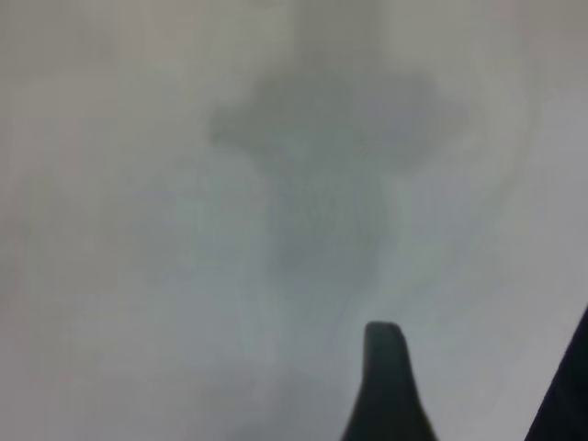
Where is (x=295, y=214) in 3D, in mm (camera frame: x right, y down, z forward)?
(4, -7, 362)

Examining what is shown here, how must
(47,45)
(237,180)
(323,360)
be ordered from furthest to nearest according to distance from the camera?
(323,360) → (237,180) → (47,45)

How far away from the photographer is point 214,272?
0.369 metres

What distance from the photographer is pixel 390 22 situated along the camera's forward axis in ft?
1.073

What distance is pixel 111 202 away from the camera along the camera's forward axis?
343mm

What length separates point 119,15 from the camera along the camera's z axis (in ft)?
1.003

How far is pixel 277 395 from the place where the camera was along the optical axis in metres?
0.407

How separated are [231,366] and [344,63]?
0.218 metres

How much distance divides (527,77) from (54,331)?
13.47 inches

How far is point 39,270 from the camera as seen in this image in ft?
1.155

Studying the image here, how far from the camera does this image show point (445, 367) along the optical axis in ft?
1.376

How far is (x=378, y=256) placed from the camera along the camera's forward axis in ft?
1.251

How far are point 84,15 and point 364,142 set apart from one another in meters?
0.175

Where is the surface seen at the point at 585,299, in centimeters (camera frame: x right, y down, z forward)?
(21.9, 5.5, 41.6)

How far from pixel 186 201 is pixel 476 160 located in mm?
189

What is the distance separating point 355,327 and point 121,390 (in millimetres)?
168

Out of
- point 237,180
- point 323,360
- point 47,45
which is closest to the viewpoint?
point 47,45

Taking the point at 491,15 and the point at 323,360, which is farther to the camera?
the point at 323,360

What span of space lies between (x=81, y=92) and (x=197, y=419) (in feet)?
0.778

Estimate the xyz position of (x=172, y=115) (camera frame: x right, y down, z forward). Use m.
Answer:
(-0.069, -0.065, 0.330)

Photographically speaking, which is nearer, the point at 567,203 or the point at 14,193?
the point at 14,193

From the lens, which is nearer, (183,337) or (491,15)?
(491,15)

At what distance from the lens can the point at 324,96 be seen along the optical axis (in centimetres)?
33.8
